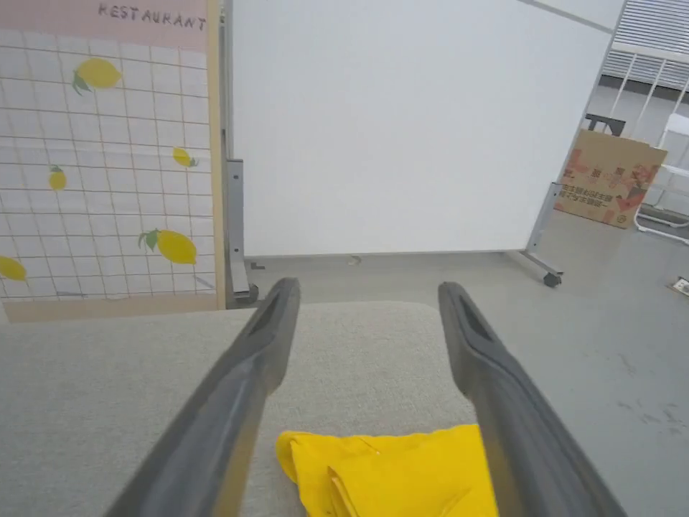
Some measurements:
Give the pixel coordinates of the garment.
(393, 473)
